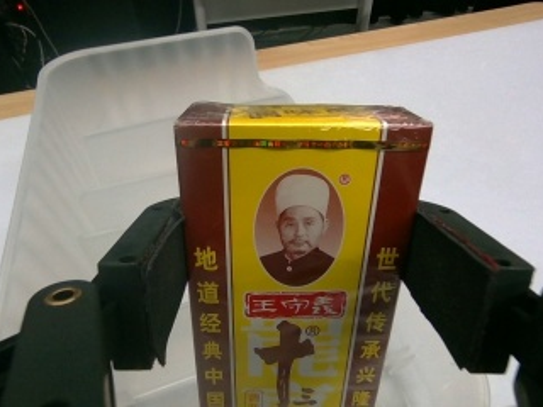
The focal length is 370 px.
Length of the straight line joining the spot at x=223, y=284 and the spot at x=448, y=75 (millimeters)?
approx 370 mm
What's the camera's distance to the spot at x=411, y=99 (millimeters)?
Roughly 340 mm from the viewpoint.
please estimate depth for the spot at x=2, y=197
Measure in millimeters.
Looks like 253 mm.
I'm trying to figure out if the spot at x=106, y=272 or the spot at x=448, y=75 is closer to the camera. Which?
Looks like the spot at x=106, y=272.
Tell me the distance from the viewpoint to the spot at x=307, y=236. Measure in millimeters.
I'd estimate 85 mm.
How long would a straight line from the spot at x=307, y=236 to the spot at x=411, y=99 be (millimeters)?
About 300 mm, straight-line.
